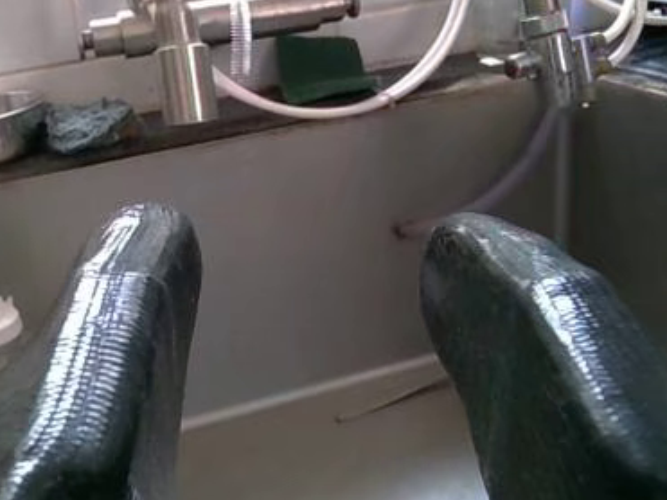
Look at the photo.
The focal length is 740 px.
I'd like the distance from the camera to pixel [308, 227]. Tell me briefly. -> Approximately 534 mm.
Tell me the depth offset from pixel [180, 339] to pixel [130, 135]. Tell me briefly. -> Around 383 mm deeper.
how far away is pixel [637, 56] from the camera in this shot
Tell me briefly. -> About 515 mm.
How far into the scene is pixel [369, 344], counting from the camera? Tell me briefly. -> Looks like 595 mm.
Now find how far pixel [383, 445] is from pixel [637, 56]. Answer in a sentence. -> My estimate is 330 mm.
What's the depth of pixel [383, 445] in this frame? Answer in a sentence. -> I'd estimate 550 mm.
